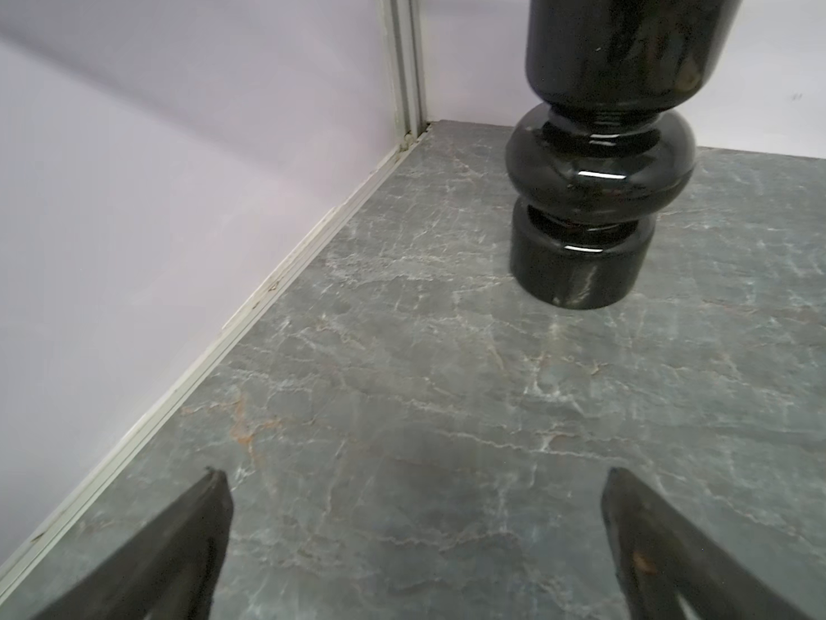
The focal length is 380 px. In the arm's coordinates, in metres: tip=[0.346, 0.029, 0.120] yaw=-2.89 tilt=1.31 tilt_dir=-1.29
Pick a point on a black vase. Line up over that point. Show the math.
Black vase: pixel (594, 179)
Where the gripper would land: (431, 594)
Gap right in the image ≈ 0.100 m
Gap up in the image ≈ 0.148 m
Image right, in the arm's axes = (cos(yaw), sin(yaw)) = (cos(-2.89), sin(-2.89)) = (-0.969, -0.249)
Image up, in the arm's axes = (-sin(yaw), cos(yaw)) = (0.249, -0.969)
Move = gap right * image right + gap up * image up = 0.100 * (-0.969, -0.249) + 0.148 * (0.249, -0.969) = (-0.060, -0.168) m
New position = tip + move = (0.346, 0.029) + (-0.060, -0.168) = (0.286, -0.139) m
Length of the move = sqrt((-0.060)^2 + (-0.168)^2) = 0.178 m
Already lined up (within 0.02 m)? 0.178 >= 0.02, so no
